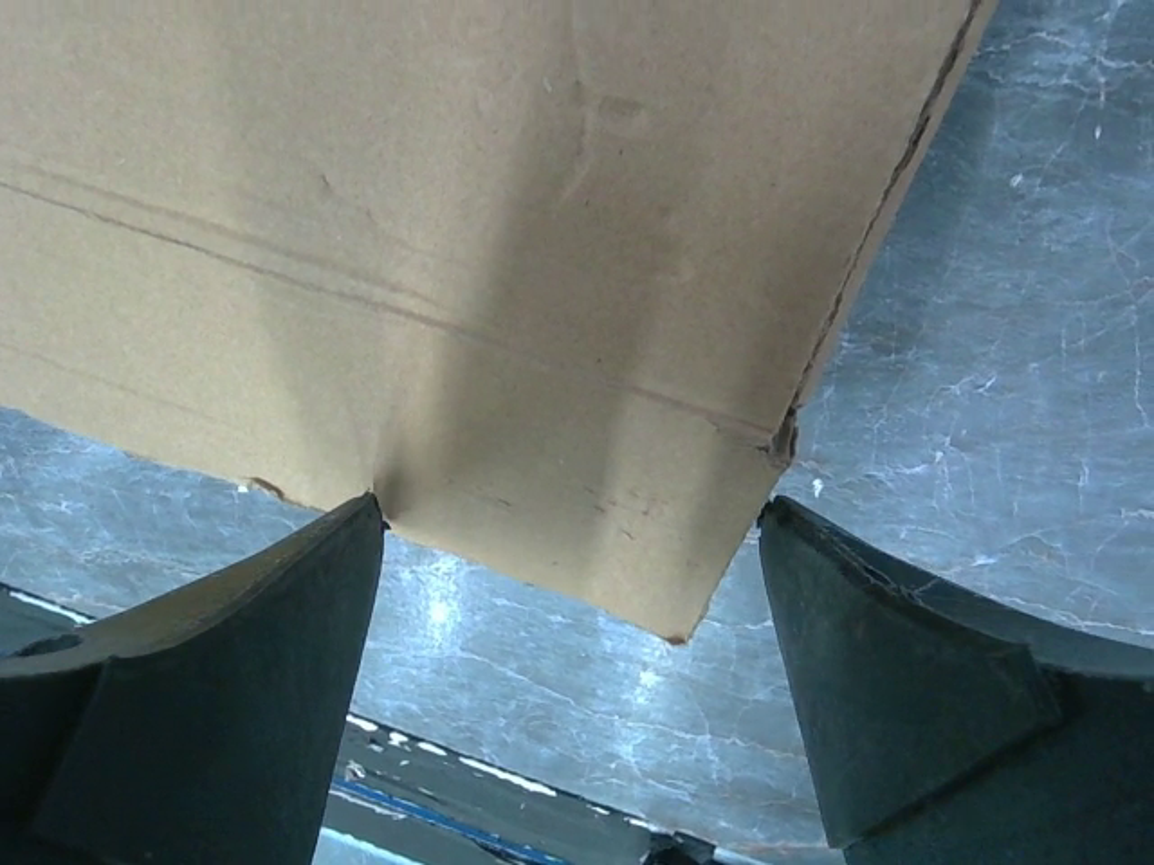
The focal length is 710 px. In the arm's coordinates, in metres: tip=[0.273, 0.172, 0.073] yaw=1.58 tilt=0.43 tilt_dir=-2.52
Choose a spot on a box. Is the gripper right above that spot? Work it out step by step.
Box: at (502, 265)
Spot straight below the gripper: (568, 514)
Error right in the image ≈ -0.008 m
Error up in the image ≈ 0.055 m
Image right, in the arm's axes = (cos(yaw), sin(yaw)) = (cos(1.58), sin(1.58)) = (-0.009, 1.000)
Image up, in the arm's axes = (-sin(yaw), cos(yaw)) = (-1.000, -0.009)
Move = error right × image right + error up × image up = -0.008 × (-0.009, 1.000) + 0.055 × (-1.000, -0.009) = (-0.055, -0.008) m
Goal = tip + move = (0.273, 0.172) + (-0.055, -0.008) = (0.218, 0.164) m
Distance to move = √((-0.055)² + (-0.008)²) = 0.056 m
Lined up (within 0.02 m)? 0.056 ≥ 0.02, so no
